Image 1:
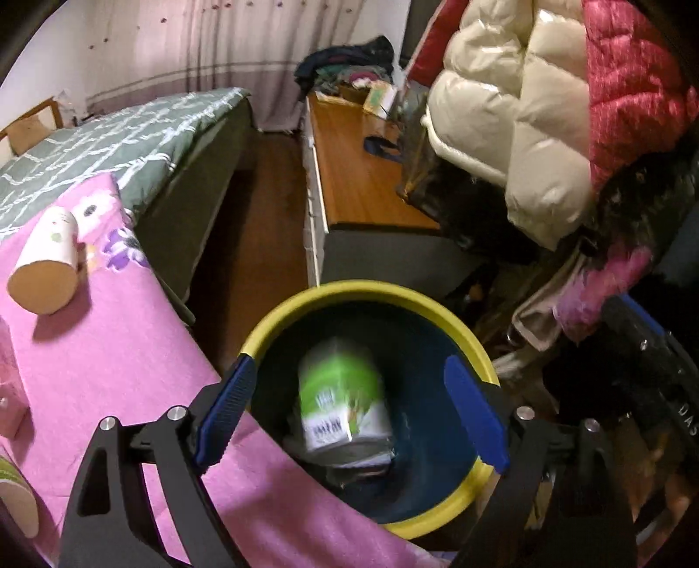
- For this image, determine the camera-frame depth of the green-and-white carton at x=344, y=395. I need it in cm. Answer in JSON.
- {"result_cm": 26}
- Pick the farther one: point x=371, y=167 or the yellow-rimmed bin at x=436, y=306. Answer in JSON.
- {"result": "point x=371, y=167"}
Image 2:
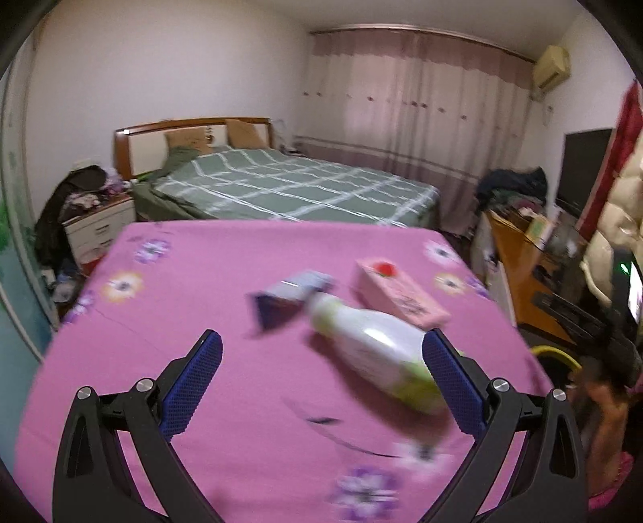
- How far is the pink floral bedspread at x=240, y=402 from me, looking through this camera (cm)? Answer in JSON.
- {"result_cm": 17}
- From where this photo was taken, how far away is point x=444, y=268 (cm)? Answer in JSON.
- {"result_cm": 38}
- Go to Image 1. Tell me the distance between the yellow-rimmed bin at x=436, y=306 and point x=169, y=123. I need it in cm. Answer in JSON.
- {"result_cm": 132}
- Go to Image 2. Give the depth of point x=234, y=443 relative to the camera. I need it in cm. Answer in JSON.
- {"result_cm": 14}
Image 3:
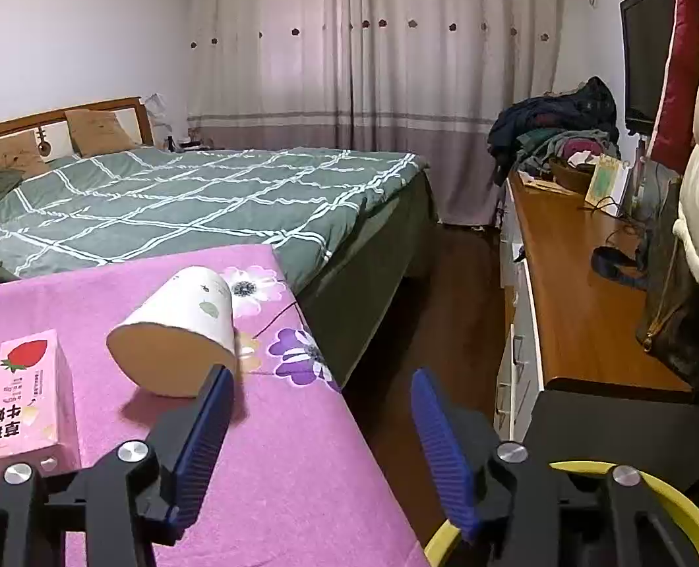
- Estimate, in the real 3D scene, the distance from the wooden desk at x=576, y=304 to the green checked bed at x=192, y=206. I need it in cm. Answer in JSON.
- {"result_cm": 116}
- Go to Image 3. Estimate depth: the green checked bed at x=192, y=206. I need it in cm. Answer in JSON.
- {"result_cm": 128}
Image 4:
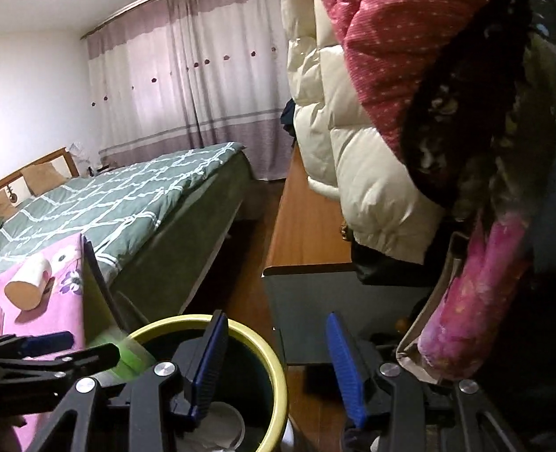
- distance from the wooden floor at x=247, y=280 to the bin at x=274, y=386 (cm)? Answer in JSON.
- {"result_cm": 133}
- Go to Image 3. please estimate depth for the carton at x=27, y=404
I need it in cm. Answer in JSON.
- {"result_cm": 16}
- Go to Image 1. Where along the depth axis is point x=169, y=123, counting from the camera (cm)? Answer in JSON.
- {"result_cm": 85}
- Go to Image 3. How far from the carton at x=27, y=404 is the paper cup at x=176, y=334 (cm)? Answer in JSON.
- {"result_cm": 10}
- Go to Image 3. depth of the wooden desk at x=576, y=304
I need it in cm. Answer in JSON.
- {"result_cm": 69}
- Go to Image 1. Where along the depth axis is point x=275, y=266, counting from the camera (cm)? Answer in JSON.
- {"result_cm": 121}
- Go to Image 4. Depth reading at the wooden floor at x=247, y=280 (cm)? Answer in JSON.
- {"result_cm": 152}
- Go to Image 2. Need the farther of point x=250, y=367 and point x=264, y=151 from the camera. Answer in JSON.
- {"result": "point x=264, y=151"}
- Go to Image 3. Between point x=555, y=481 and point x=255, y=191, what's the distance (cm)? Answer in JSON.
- {"result_cm": 144}
